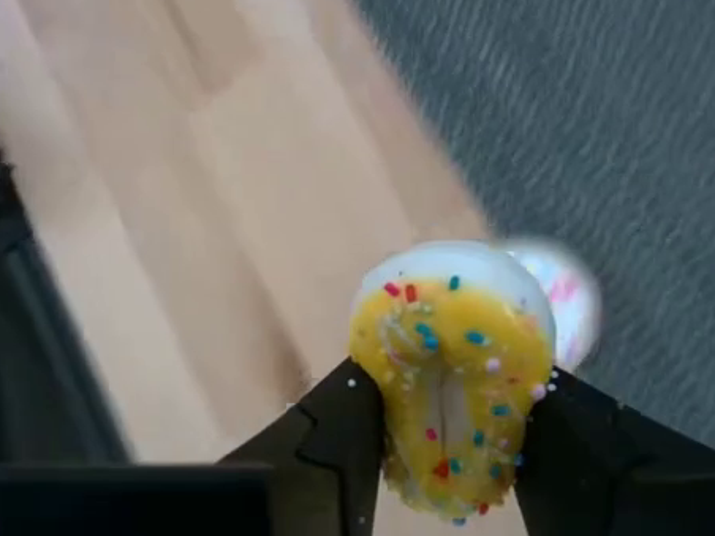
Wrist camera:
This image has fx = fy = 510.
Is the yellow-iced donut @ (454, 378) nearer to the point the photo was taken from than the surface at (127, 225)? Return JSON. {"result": true}
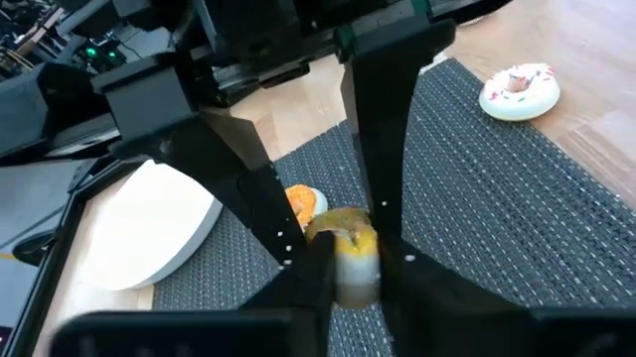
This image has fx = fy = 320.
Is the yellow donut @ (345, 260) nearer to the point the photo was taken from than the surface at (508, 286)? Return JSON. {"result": true}
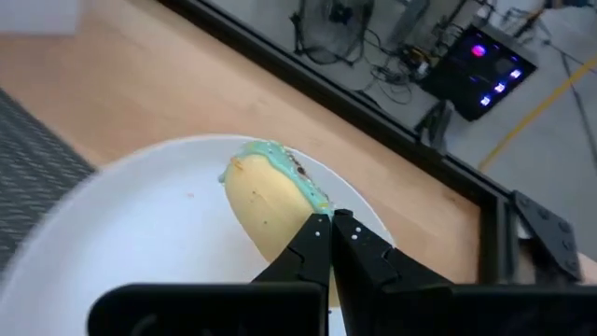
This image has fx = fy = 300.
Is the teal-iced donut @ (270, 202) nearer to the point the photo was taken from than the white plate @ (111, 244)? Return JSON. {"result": true}
